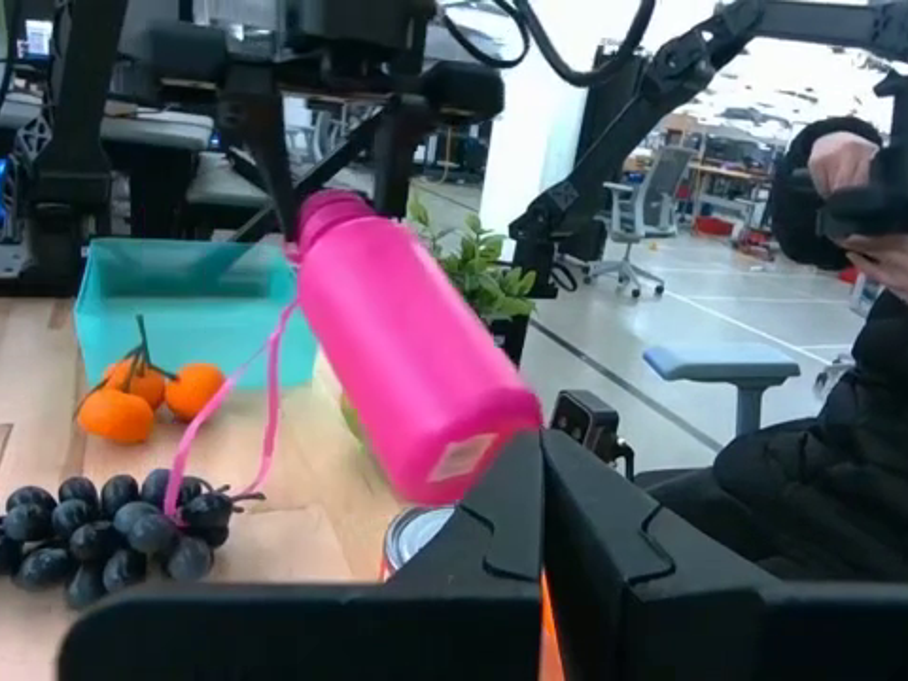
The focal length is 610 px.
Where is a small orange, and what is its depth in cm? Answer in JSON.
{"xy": [199, 379], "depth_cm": 44.2}
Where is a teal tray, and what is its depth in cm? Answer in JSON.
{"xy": [190, 318], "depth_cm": 46.2}
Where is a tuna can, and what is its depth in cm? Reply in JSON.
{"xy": [417, 523], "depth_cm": 32.2}
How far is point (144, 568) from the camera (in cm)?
29.5
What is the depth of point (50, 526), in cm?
28.5
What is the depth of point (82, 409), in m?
0.392
